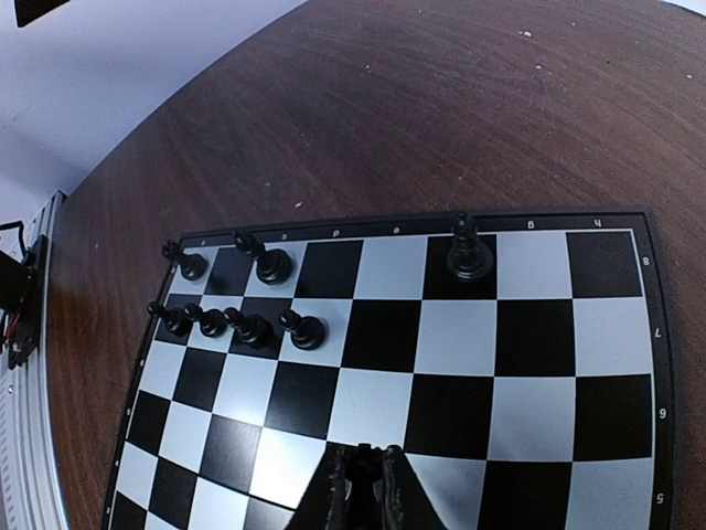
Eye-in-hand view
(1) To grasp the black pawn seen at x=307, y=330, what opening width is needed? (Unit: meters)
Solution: 0.014 m
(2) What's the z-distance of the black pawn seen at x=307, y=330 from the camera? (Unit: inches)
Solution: About 6.2 in.
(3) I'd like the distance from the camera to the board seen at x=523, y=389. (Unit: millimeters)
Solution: Depth: 124 mm.
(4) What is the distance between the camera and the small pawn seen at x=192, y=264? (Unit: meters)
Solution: 0.210 m.
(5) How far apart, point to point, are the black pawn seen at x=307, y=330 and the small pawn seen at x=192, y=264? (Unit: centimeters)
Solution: Roughly 9.7 cm in a straight line.
